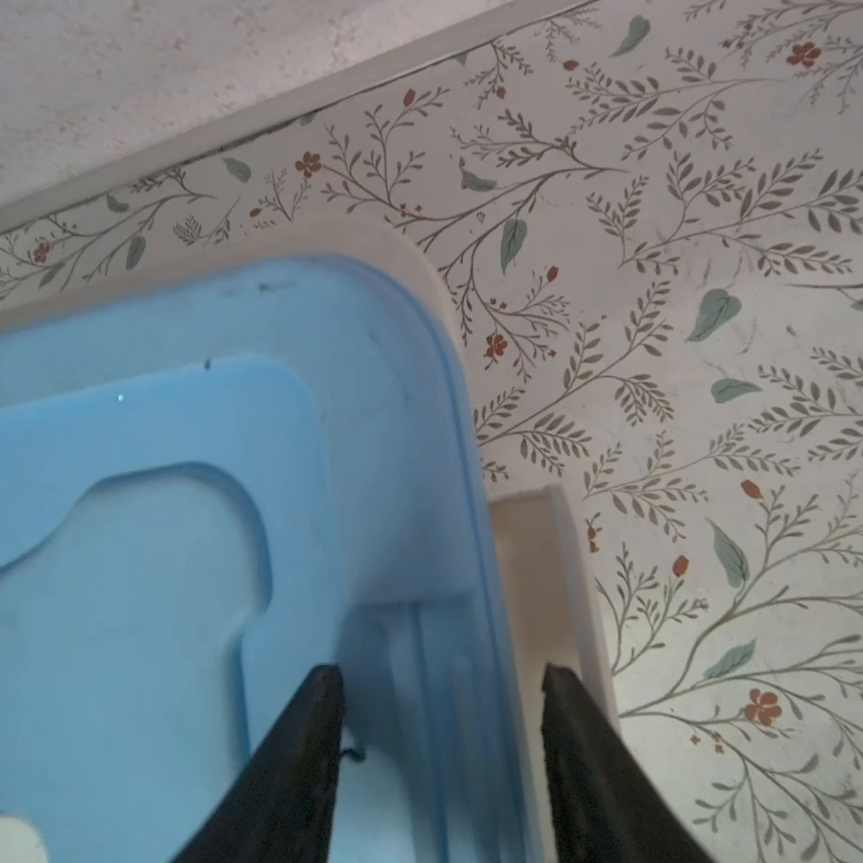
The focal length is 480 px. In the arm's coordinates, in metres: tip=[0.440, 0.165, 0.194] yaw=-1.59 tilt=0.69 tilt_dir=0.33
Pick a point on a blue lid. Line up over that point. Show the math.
Blue lid: at (149, 501)
Going straight down, the gripper lands at: (438, 694)
Gap right in the picture ≈ -0.068 m
Gap up in the picture ≈ 0.036 m
Picture right, in the arm's axes = (cos(yaw), sin(yaw)) = (cos(-1.59), sin(-1.59)) = (-0.019, -1.000)
Picture up, in the arm's axes = (-sin(yaw), cos(yaw)) = (1.000, -0.019)
Move = gap right × picture right + gap up × picture up = -0.068 × (-0.019, -1.000) + 0.036 × (1.000, -0.019) = (0.037, 0.067) m
Goal = tip + move = (0.440, 0.165) + (0.037, 0.067) = (0.477, 0.232) m
Length of the move = √(0.037² + 0.067²) = 0.077 m
Lined up before moving (within 0.02 m)? 0.077 ≥ 0.02, so no
